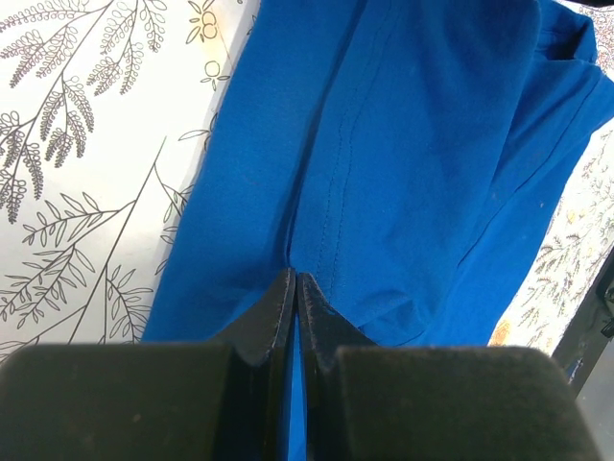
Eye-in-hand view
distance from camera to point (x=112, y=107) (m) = 0.126
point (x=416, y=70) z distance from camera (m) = 0.173
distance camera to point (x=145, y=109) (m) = 0.131
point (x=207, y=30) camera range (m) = 0.135
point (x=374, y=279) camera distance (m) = 0.188
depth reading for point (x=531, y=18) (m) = 0.176
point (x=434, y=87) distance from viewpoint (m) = 0.177
